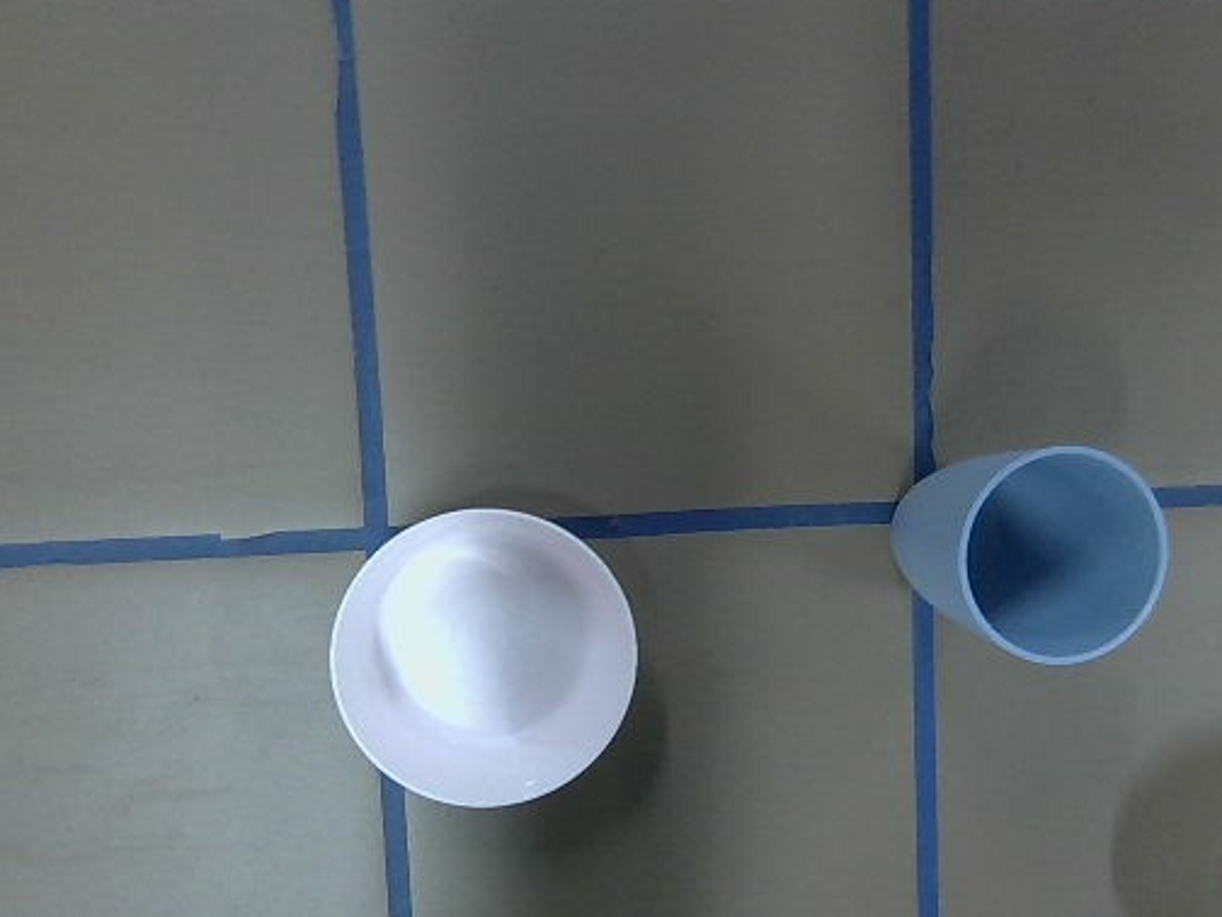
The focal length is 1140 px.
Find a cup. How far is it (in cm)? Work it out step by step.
Position in the image: (1036, 547)
Endpoints: (895, 555), (1167, 555)
Size in the image = 1167 - 895 = 272 px
Actual size ~ 10.6 cm
Depth = focal length * actual size / size in the image = 1140 * 10.6 / 272 = 44.4 cm
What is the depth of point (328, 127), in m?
0.453
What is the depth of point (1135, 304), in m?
0.501
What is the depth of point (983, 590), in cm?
51.1
